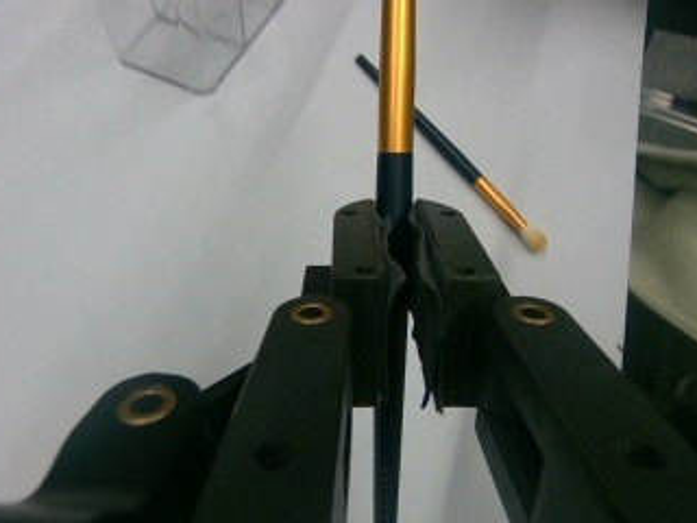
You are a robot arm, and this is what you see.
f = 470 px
The distance between the lens and point (303, 101) is 27.6 cm.
The estimated depth of the handle seen at (395, 107) from the camera is 9.1 cm.
Point (27, 88) sits 26.3 cm from the camera.
Of the two, point (349, 75) and point (125, 345), the one nearest the camera is point (125, 345).
Depth comparison of point (170, 249) and point (147, 57): the farther is point (147, 57).
From point (27, 88) to the handle seen at (395, 107) it is 26.1 cm.
